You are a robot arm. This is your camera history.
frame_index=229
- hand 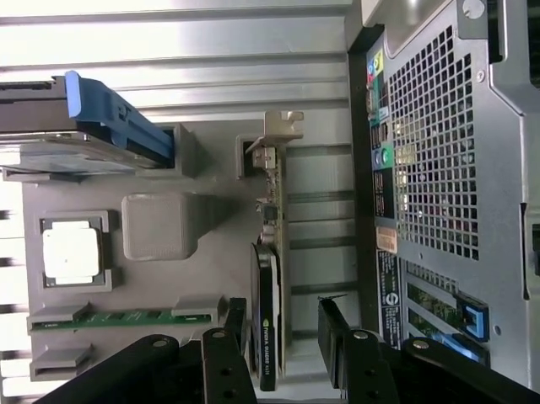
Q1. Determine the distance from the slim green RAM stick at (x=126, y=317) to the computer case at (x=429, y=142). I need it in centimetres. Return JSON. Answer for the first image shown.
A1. {"value_cm": 24.9}

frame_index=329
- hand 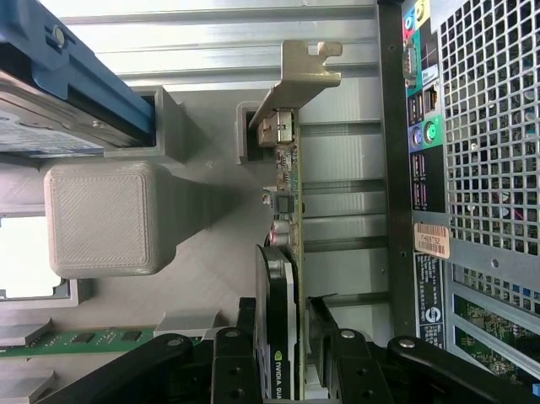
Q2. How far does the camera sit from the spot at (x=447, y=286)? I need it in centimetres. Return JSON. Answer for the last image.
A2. {"value_cm": 21.0}

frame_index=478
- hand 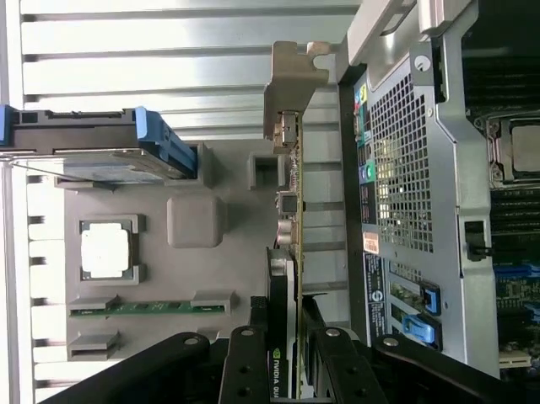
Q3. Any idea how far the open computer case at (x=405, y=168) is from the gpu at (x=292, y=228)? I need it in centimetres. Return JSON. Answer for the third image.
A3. {"value_cm": 11.7}

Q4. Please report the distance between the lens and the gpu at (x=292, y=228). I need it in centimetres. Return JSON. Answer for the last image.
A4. {"value_cm": 15.3}

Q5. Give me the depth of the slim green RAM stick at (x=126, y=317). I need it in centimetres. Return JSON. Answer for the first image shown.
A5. {"value_cm": 26.0}

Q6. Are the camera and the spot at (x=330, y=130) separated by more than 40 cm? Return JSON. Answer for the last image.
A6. {"value": false}

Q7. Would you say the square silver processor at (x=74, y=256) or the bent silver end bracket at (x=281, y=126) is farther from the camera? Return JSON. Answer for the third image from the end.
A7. {"value": "square silver processor"}

